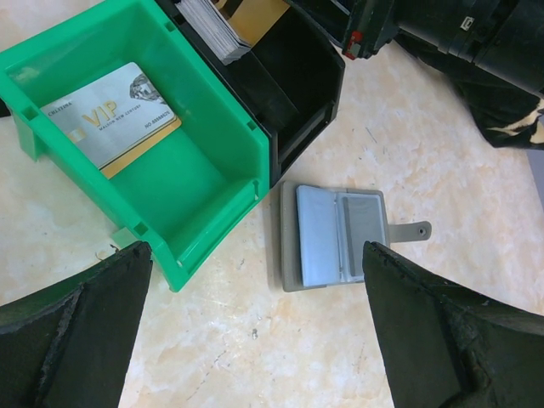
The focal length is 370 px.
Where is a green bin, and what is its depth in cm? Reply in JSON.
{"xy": [176, 200], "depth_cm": 31.5}
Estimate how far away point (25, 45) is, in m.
0.210
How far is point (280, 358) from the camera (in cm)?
34.2
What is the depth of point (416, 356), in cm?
10.0
